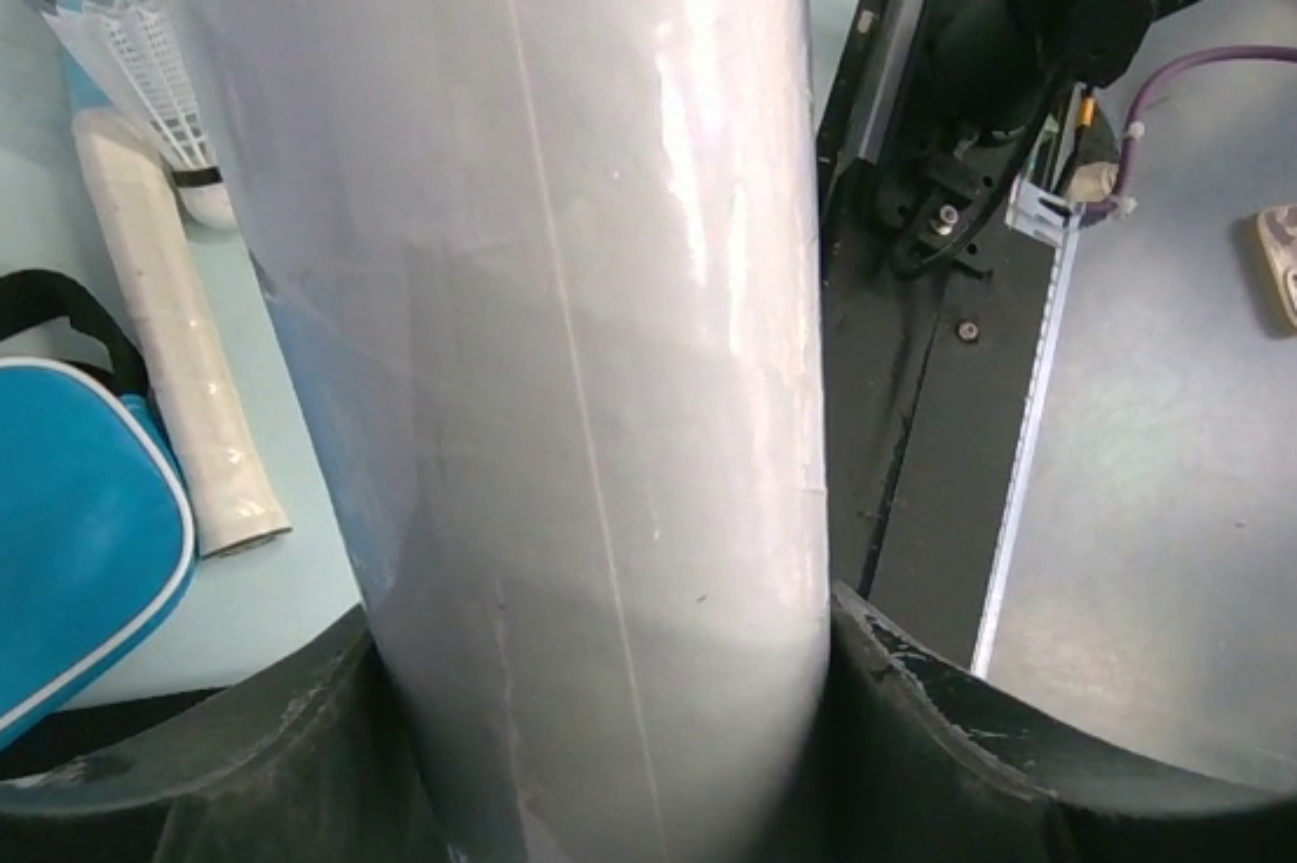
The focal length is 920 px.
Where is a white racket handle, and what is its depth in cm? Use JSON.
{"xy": [238, 507], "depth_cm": 30.5}
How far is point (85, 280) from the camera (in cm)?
32.5
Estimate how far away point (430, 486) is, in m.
0.088
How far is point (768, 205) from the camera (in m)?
0.085
